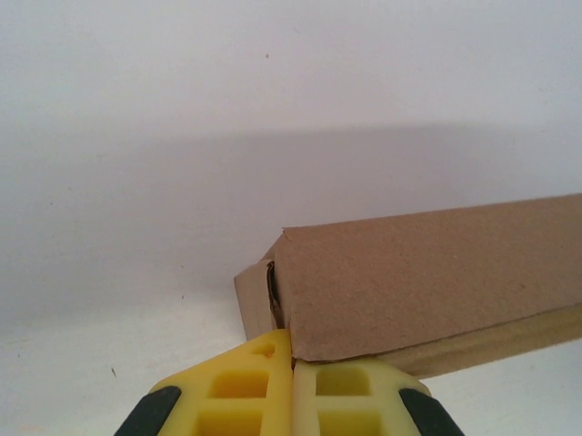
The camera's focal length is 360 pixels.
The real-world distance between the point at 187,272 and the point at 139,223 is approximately 35 millimetres.
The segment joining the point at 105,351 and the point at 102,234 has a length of 57 millimetres.
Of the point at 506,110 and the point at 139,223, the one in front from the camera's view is the point at 139,223.
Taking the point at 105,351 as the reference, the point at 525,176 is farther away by 75 millimetres.
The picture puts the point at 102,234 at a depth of 178 millimetres.
